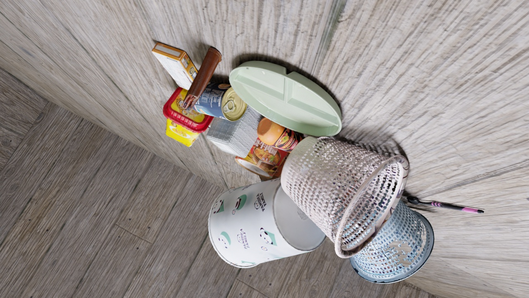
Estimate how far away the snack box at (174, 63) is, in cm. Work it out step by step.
Opposite edges: (157, 42), (191, 84)
Real size ≈ 12.1 cm
Size in pixels = sqrt((191 - 157)^2 + (84 - 42)^2) = 54 px
Focal length ≈ 380 px
Distance = focal length * real size / size in pixels = 380 * 12.1 / 54 = 85.1 cm
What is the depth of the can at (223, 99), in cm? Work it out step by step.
Opposite edges: (201, 95), (247, 106)
Real size ≈ 10.3 cm
Size in pixels = sqrt((247 - 201)^2 + (106 - 95)^2) = 47 px
Distance = focal length * real size / size in pixels = 380 * 10.3 / 47 = 83.3 cm
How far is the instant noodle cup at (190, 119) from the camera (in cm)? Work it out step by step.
Opposite edges: (169, 97), (204, 131)
Real size ≈ 12.3 cm
Size in pixels = sqrt((204 - 169)^2 + (131 - 97)^2) = 49 px
Distance = focal length * real size / size in pixels = 380 * 12.3 / 49 = 95.4 cm
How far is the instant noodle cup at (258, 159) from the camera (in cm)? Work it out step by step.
Opposite edges: (236, 156), (279, 176)
Real size ≈ 12.4 cm
Size in pixels = sqrt((279 - 236)^2 + (176 - 156)^2) = 47 px
Distance = focal length * real size / size in pixels = 380 * 12.4 / 47 = 100.3 cm
